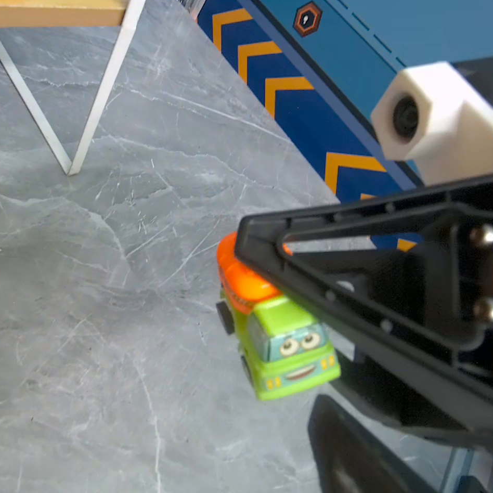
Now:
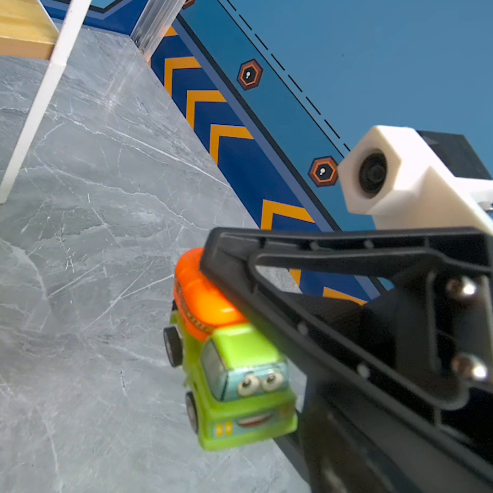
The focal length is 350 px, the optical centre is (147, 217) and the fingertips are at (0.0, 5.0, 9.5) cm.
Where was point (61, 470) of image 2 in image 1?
[154, 407]
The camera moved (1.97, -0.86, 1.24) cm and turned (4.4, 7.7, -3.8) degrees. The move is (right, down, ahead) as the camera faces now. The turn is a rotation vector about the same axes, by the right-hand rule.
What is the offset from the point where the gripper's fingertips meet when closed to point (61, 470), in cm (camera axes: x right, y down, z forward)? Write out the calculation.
Match in image 1: (154, 407)
Lens distortion: small
With the camera's turn undone = (154, 407) rotated by (-4.4, -7.7, 3.8) degrees = (92, 444)
Shift in x = 92 - 61 = 31 px
Pixels from centre = 92 - 147 = -55 px
Depth = (focal length * move right - pixels from centre * move ahead) / shift = (350 * 1.97 - (-55) * 1.24) / 31 = (689.5 - (-68.2)) / 31 = 757.7 / 31 = 24.4 cm
Right of the camera ~ -6.0 cm
Down from the camera ~ 16.5 cm
Offset = (right, down, depth) - fingertips = (-6.0, 16.5, 24.4) - (0.0, 5.0, 9.5) = (-6.0, 11.5, 14.9) cm
Is that point where the fingertips would close? no
